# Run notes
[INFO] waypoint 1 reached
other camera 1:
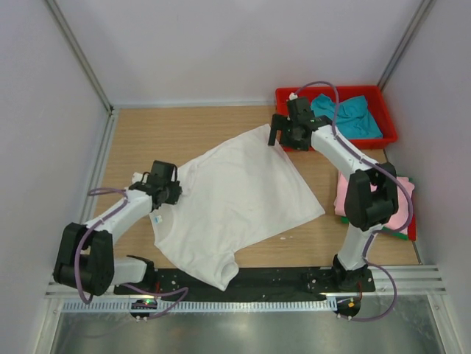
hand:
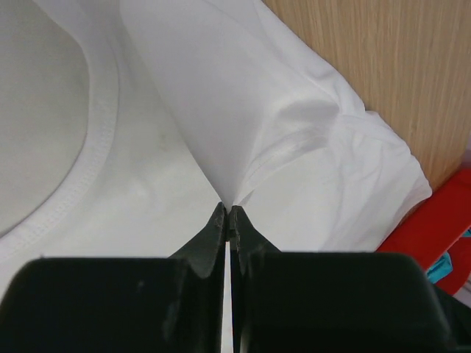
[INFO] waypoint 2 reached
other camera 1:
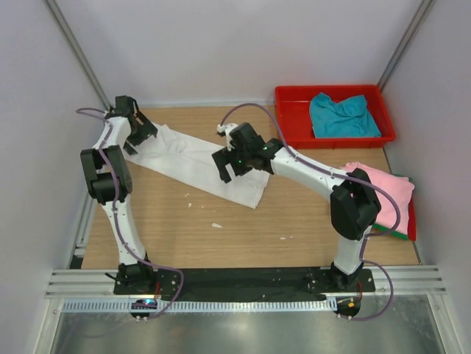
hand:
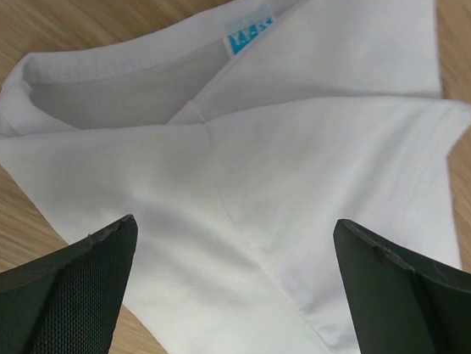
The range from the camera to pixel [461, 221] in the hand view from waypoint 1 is 18.8 in.
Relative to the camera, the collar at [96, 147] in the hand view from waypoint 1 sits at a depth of 6.6 in.
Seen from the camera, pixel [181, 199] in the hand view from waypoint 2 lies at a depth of 6.9 in.
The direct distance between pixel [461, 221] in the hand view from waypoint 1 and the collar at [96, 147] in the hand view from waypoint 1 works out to 22.1 in.
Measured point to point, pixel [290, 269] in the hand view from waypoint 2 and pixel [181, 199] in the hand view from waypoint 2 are 3.4 in apart.
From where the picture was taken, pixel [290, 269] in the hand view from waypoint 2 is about 8.2 in away.
